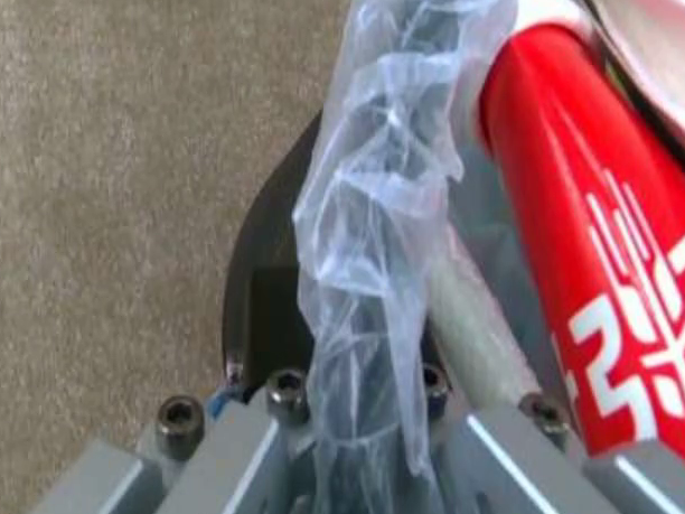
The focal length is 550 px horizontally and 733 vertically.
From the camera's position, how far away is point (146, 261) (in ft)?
1.26

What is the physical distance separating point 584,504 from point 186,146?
37.4 centimetres

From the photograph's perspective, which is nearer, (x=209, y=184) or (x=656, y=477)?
(x=656, y=477)

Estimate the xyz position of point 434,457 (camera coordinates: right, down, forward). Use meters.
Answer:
(0.016, 0.028, 0.104)

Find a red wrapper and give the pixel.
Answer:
(651, 298)

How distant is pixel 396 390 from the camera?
10.2 centimetres

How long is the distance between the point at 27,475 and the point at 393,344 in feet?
1.09

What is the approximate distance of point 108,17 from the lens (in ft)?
1.33

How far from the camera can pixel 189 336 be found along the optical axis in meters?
0.39

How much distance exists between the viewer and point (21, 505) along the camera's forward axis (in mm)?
331

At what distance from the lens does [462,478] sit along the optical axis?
0.314 ft

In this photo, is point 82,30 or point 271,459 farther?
point 82,30

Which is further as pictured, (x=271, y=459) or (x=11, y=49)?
(x=11, y=49)

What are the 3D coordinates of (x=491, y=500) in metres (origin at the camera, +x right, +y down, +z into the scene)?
(0.023, 0.028, 0.089)

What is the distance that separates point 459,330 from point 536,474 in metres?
0.06

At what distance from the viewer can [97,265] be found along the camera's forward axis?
0.37m

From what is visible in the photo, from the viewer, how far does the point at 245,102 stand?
43.1 centimetres

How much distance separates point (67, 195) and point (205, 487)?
0.35 m
